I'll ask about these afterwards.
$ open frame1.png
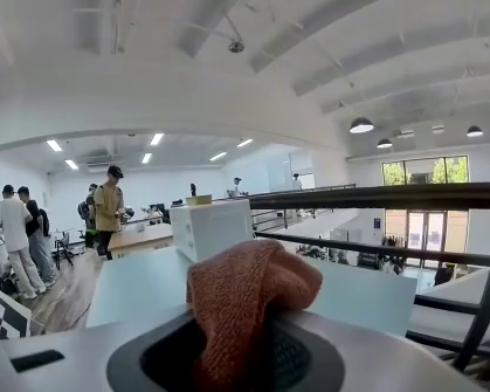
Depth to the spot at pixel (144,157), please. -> Maybe 17.6 ft.
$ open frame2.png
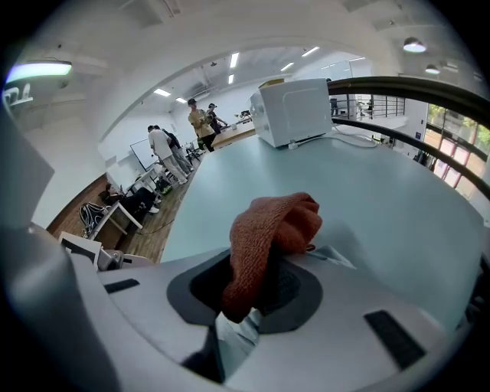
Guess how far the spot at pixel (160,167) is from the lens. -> It's 10.6 ft away.
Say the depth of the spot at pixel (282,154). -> Estimated at 1.5 ft.
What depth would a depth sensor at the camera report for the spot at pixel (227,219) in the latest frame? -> That's 0.9 ft.
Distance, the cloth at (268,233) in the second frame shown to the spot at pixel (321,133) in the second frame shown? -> Estimated: 1.9 ft.
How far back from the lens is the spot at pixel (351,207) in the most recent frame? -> 0.6 ft.
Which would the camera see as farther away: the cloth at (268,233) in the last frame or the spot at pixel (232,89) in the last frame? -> The spot at pixel (232,89) in the last frame is further away.
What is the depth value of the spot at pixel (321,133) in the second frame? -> Around 1.5 ft.
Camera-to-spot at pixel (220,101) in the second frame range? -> It's 15.7 ft away.
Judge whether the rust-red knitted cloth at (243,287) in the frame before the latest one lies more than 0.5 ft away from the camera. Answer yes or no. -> No.
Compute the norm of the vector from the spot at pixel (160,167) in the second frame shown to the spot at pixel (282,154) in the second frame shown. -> ~13.5 ft
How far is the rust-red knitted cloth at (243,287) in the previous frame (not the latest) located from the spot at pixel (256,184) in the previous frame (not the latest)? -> Close to 19.1 ft.
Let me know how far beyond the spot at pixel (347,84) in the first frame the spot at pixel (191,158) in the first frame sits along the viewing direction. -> Close to 6.3 ft.
